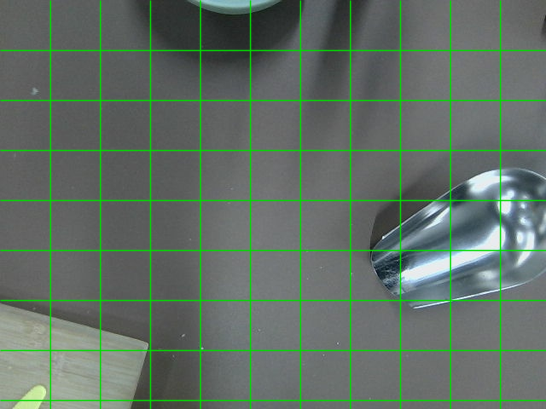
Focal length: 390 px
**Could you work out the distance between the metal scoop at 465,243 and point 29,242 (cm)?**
35.5

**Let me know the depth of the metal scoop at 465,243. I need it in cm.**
32.4

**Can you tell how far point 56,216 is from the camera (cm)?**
31.8

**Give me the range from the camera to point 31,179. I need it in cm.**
31.4

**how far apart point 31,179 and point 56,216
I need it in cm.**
3.4

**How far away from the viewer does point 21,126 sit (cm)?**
30.9

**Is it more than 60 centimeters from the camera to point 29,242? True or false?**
False

